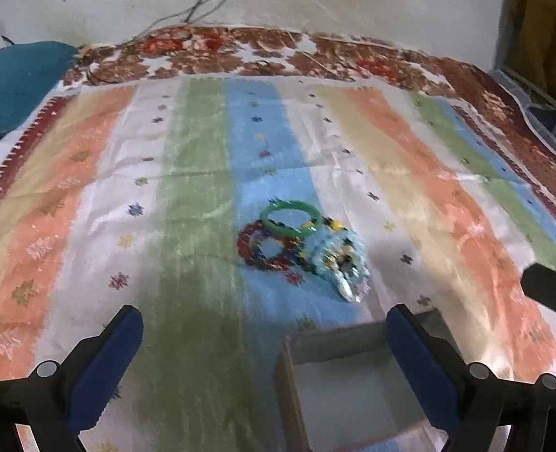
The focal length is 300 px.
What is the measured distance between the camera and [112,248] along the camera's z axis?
0.303 meters

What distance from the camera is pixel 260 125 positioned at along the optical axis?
0.523m

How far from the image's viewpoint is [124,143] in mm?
448

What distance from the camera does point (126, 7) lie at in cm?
68.4

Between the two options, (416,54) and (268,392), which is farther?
(416,54)

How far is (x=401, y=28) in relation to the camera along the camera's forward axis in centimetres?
87.3

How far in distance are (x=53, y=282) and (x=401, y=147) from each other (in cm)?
60.5

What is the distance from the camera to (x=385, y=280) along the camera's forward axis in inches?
12.64

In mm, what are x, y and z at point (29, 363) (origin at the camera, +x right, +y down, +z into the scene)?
(-237, 134, 186)

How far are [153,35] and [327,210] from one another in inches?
33.88

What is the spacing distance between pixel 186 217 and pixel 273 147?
201mm

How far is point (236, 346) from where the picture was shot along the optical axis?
250mm

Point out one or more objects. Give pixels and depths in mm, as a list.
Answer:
- striped cloth [206, 178]: 409 mm

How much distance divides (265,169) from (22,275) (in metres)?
0.368

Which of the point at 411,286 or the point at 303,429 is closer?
the point at 303,429

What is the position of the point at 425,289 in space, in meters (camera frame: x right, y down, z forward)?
(0.173, 0.073, 0.312)

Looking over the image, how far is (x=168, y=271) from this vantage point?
29.4cm

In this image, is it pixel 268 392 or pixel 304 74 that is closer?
pixel 268 392
